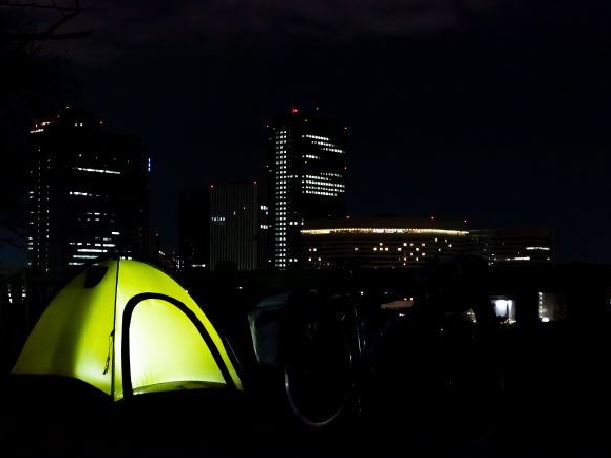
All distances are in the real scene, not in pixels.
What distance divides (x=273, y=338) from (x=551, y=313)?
7.70ft

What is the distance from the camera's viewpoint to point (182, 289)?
26.0 ft

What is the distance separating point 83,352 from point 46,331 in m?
0.72

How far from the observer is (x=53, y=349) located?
8.10 m

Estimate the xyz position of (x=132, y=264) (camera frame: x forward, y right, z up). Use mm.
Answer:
(8004, -1632, -333)

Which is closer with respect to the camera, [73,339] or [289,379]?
[289,379]

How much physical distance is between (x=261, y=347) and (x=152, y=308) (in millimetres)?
1229

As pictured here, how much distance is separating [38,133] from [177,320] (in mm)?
8199

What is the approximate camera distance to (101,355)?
25.1 feet

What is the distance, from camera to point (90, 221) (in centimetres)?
1799

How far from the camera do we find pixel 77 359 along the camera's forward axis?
7.81 meters

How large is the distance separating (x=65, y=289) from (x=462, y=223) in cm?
3061

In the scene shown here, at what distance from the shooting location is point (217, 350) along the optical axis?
7.48 metres

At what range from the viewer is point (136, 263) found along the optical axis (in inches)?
317

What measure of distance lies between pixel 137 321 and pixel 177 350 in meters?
0.45

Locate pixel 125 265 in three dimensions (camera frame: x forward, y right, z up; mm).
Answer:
(7944, -1689, -341)

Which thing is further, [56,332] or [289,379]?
[56,332]

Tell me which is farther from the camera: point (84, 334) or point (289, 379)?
point (84, 334)

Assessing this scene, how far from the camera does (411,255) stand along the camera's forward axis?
57684 mm

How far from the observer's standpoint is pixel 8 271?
52.0 feet

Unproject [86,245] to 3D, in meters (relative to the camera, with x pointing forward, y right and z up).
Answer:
(17.33, -4.48, -0.33)
